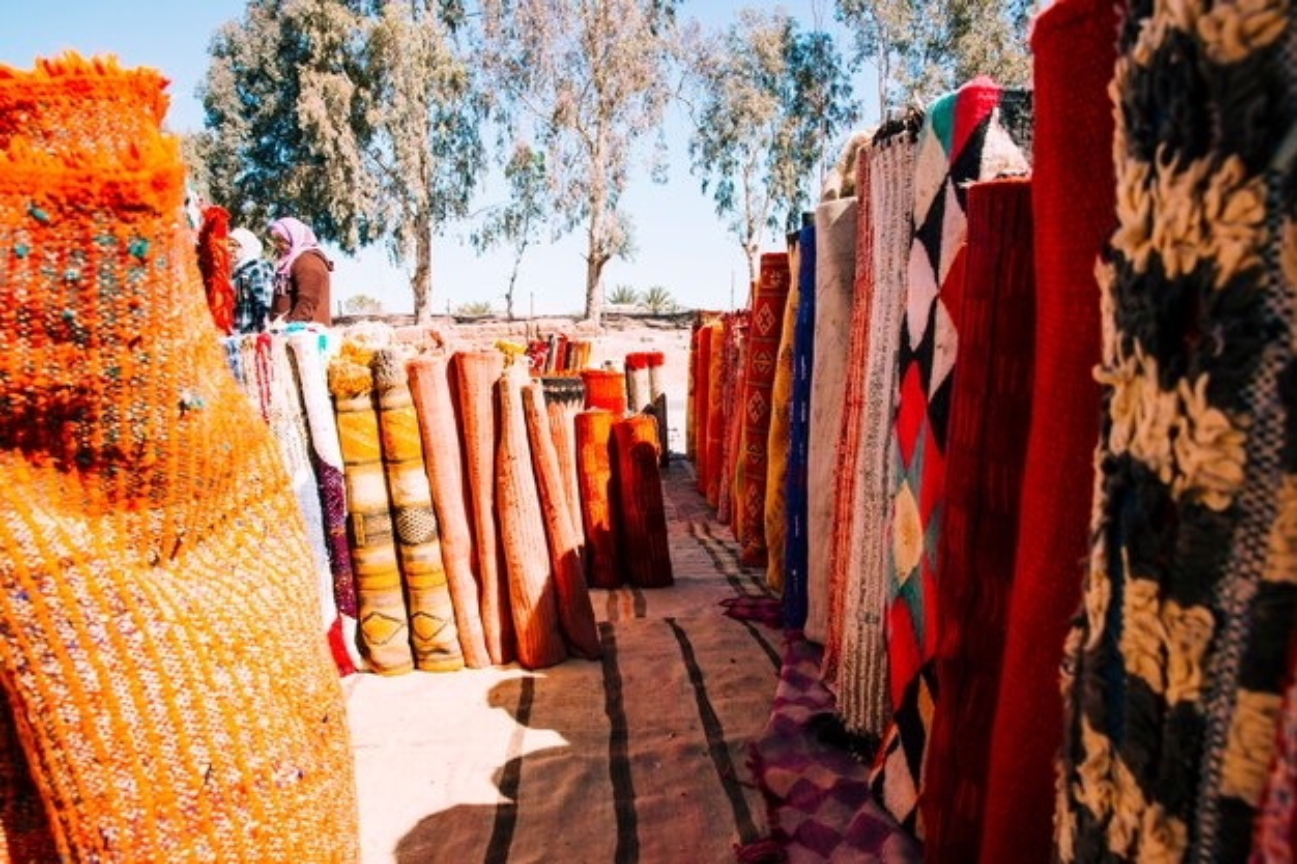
the patterned textile at (925, 409) range from camera	2.67 m.
the patterned textile at (925, 409) max extent	2.01 m.
